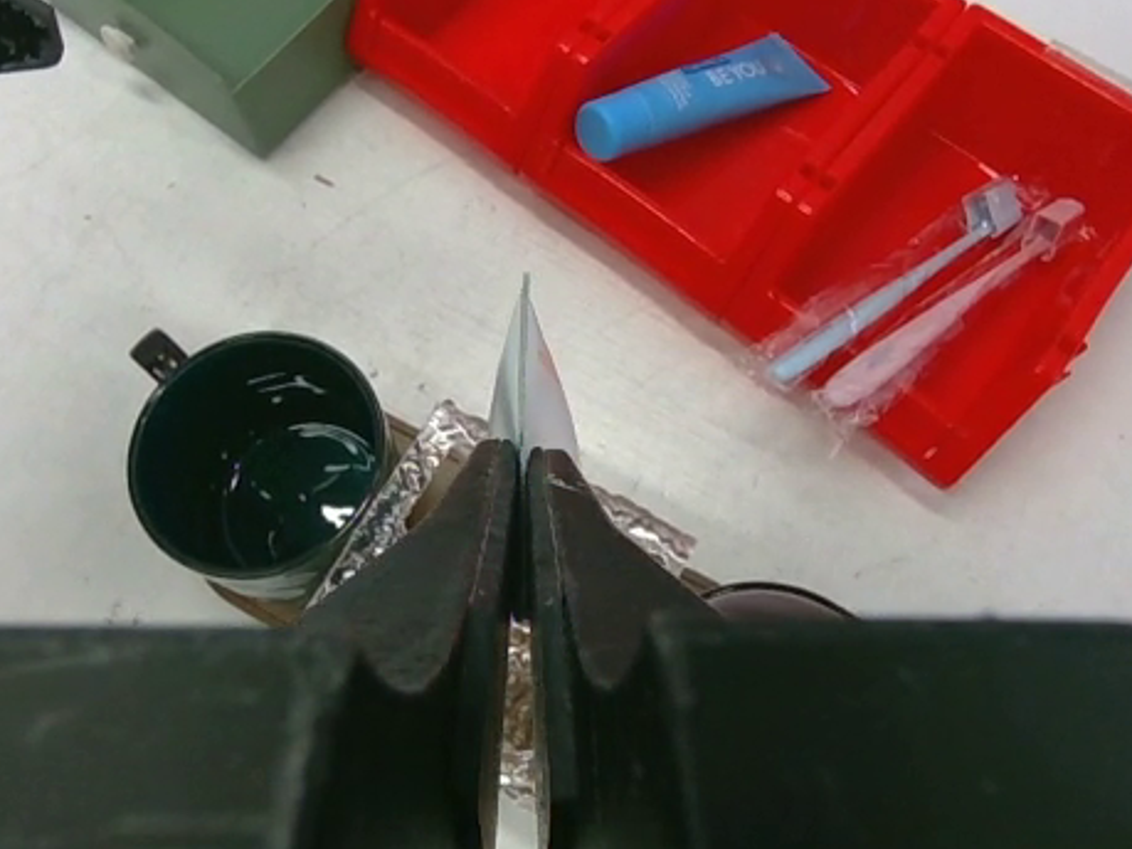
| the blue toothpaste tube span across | 0.030 m. |
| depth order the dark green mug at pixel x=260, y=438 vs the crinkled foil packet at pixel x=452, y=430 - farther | The dark green mug. |
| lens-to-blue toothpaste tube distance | 0.474 m. |
